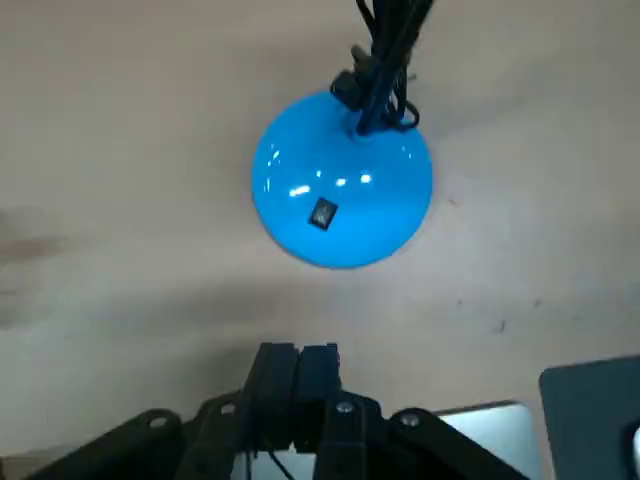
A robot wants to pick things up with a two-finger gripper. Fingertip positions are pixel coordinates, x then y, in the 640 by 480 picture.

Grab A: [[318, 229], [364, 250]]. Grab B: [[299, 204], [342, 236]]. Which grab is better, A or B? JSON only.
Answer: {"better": "B", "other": "finger_hits_object"}

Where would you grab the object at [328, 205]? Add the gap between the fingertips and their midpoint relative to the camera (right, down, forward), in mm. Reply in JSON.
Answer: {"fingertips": [[300, 206], [345, 228]], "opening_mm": 37, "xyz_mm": [0, -20, 288]}

